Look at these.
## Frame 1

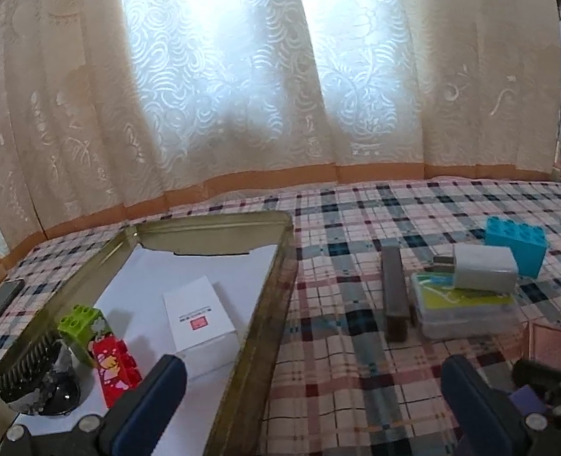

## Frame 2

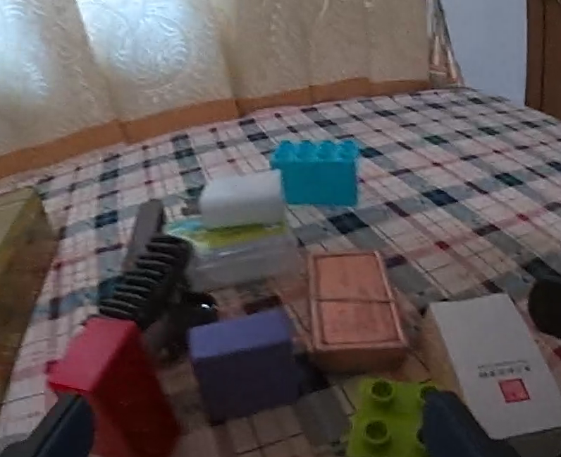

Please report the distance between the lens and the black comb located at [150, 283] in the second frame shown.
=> Roughly 7.5 inches.
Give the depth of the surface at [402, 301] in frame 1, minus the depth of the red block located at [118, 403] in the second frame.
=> 2.6 inches.
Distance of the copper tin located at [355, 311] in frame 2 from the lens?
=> Roughly 7.8 inches.
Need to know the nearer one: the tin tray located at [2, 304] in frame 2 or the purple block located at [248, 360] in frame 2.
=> The purple block.
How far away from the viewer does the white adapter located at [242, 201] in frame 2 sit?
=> Roughly 9.7 inches.
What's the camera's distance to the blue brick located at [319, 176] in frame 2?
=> Roughly 12.3 inches.
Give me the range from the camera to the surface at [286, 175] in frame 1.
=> Roughly 19.0 inches.
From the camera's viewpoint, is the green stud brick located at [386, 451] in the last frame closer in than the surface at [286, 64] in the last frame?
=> Yes.
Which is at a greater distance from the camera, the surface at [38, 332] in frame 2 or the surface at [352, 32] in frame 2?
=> The surface at [352, 32] in frame 2.
